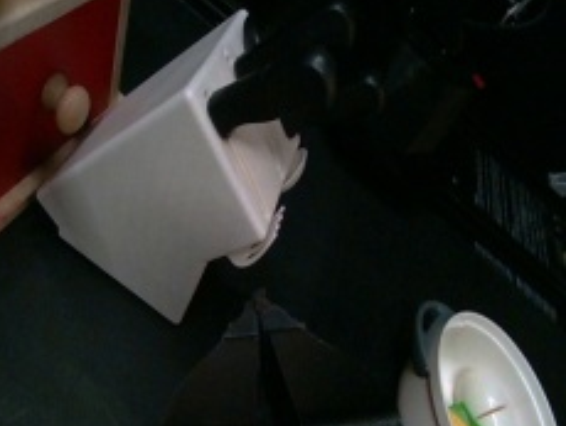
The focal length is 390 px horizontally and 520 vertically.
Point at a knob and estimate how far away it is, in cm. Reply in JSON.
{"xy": [70, 107], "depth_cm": 22.8}
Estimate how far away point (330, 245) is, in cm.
35.0
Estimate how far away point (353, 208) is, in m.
0.380
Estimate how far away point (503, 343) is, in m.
0.305
